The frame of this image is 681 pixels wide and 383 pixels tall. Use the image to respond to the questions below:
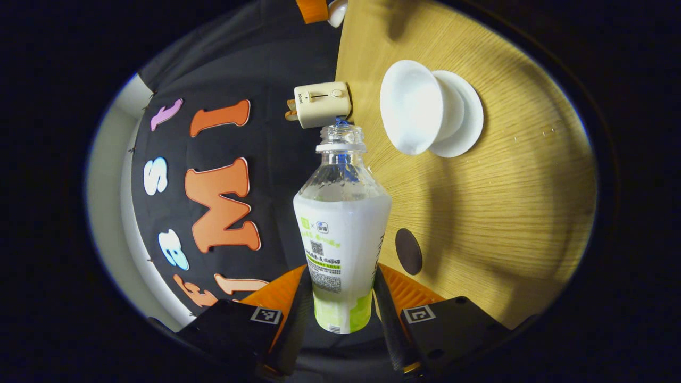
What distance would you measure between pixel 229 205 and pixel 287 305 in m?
0.557

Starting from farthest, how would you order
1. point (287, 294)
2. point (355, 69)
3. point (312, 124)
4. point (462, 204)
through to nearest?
point (312, 124) > point (355, 69) > point (462, 204) > point (287, 294)

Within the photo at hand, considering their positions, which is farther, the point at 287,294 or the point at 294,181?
the point at 294,181

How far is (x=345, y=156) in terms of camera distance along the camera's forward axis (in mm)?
98

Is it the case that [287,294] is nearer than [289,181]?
Yes

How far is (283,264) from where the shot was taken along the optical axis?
0.535 meters

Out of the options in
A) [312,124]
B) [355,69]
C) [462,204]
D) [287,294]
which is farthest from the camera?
[312,124]

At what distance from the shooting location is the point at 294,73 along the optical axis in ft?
1.834

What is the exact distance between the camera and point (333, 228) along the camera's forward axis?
86 millimetres

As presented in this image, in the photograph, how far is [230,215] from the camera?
0.505m

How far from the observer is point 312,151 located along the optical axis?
570 mm

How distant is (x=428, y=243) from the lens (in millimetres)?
195

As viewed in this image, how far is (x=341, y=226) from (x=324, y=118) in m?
0.444

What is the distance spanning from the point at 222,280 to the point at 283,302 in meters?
0.685

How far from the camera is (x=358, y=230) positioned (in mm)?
87

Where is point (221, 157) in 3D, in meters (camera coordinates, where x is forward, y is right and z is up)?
(0.502, -0.435, 0.153)

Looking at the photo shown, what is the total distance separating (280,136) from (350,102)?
28.1cm

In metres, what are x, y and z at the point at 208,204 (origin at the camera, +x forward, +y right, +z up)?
(0.487, -0.481, -0.040)

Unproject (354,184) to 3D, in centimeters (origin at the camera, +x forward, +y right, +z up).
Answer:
(9.2, 0.8, 0.6)

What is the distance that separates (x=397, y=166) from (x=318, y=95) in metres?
0.316

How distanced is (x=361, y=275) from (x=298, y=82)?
0.783 metres

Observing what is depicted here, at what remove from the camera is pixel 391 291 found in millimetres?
94

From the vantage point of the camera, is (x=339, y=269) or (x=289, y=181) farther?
(x=289, y=181)
